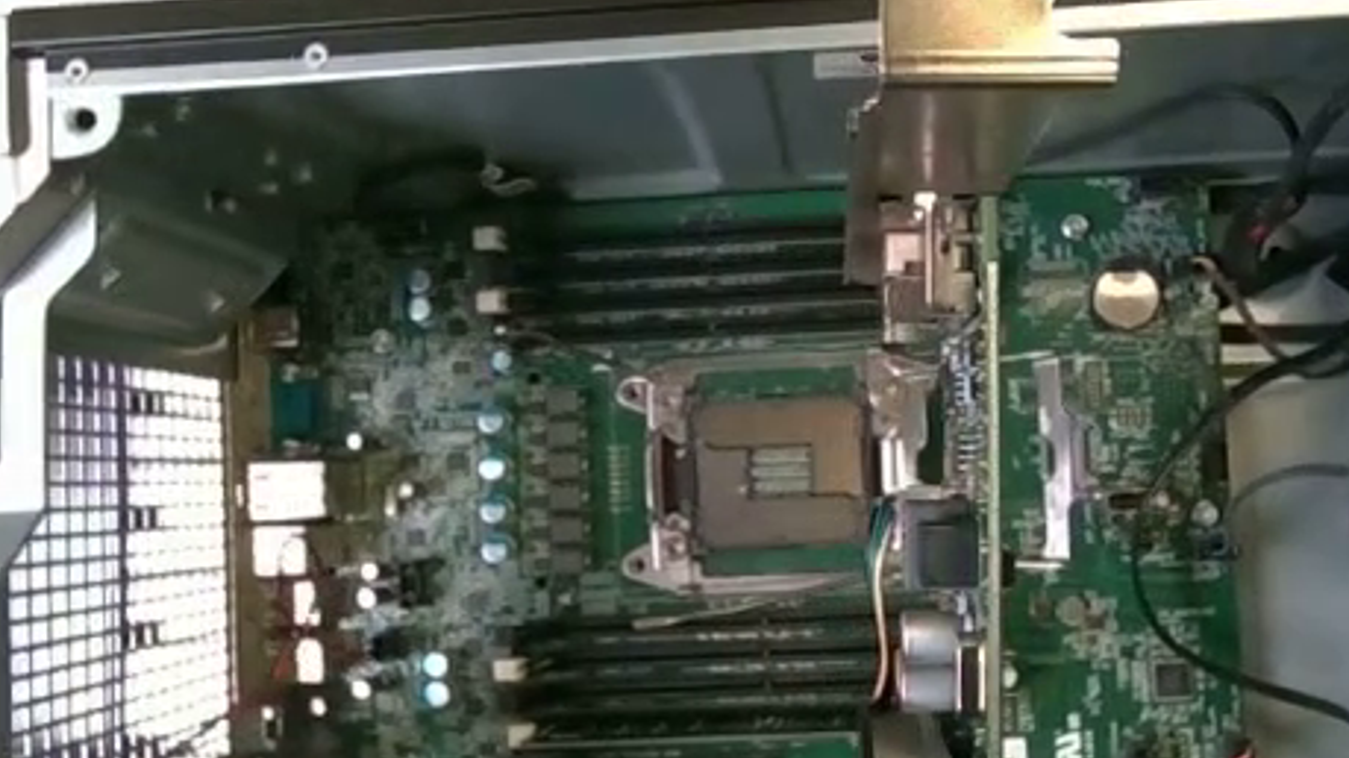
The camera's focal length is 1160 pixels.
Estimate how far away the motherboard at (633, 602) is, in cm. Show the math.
Actual size ≈ 29.9 cm
Opposite edges: (283, 622), (1228, 570)
Size in the image = √((1228 − 283)² + (622 − 570)²) = 946 px
Depth = focal length × actual size ÷ size in the image = 1160 × 29.9 ÷ 946 = 36.7 cm
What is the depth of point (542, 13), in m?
0.229
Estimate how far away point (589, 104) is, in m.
0.281
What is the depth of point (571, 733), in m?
0.366
